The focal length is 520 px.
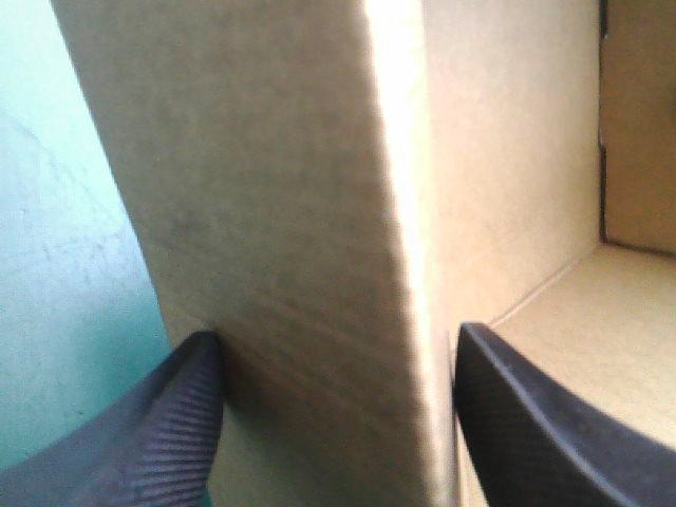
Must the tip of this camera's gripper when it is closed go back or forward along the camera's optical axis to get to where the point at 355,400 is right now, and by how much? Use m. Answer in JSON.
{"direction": "back", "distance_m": 0.030}

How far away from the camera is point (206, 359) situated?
0.103 meters

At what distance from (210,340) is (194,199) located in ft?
0.097

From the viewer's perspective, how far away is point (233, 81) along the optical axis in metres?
0.082

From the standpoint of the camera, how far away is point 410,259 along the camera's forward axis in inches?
2.87

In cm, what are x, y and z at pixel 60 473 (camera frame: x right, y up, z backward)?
(-3.4, -3.1, -6.6)

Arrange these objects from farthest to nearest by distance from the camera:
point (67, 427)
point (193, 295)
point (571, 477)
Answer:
point (67, 427)
point (193, 295)
point (571, 477)

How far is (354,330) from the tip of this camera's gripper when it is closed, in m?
0.040

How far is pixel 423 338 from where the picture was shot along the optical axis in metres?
0.077

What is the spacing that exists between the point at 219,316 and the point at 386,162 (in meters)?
0.064

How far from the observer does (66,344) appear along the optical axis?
0.296m

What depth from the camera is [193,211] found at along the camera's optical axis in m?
0.107

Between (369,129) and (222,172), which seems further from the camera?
(222,172)

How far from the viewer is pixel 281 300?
0.095 m

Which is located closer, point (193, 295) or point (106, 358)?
point (193, 295)

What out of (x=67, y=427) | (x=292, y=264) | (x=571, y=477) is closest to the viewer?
(x=571, y=477)

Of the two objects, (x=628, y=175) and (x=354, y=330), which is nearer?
(x=354, y=330)

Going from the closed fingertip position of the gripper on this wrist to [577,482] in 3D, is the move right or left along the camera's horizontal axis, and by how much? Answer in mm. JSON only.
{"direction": "right", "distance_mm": 28}

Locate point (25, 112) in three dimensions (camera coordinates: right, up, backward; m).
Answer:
(-0.192, 0.072, -0.329)

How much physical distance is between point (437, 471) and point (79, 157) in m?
0.315

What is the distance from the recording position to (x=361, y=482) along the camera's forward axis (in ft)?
0.320

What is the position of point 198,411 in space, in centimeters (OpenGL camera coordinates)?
(-2.6, -3.5, -9.9)

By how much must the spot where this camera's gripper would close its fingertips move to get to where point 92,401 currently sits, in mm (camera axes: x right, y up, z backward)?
(-136, -66, -175)

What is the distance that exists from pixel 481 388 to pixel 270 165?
5.9 cm

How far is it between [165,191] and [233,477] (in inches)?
3.24

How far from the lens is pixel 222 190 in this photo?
0.315ft

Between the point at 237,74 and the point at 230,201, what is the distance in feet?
0.079
